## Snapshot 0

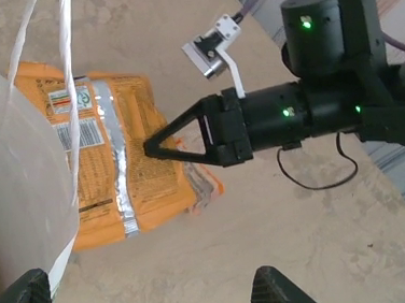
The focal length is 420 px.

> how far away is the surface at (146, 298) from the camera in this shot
45.5 cm
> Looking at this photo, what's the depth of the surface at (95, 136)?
38.0 cm
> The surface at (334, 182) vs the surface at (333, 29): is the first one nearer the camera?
no
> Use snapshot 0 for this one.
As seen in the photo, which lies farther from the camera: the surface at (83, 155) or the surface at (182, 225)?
the surface at (182, 225)
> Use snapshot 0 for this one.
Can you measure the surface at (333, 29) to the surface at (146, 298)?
32.3 cm
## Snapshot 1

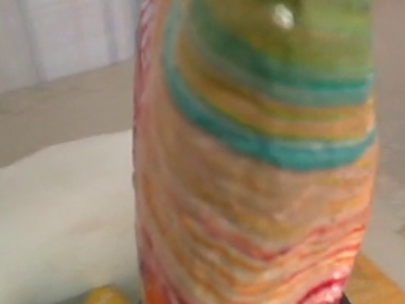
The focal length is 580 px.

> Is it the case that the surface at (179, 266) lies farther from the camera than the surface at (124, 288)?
no
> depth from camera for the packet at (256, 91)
5.6 cm
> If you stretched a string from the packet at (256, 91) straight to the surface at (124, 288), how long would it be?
47.4 cm
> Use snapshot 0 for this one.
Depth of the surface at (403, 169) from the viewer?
82.9 cm
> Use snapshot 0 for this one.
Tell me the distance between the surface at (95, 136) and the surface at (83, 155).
2.4 cm
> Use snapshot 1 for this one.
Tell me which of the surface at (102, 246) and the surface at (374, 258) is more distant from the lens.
the surface at (374, 258)
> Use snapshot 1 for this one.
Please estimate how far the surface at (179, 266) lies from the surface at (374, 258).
55.6 cm
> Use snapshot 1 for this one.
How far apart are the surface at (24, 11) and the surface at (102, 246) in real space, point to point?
29.3 cm
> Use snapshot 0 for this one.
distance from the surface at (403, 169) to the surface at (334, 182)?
19.9 cm
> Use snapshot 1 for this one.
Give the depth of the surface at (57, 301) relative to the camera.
48.4 cm
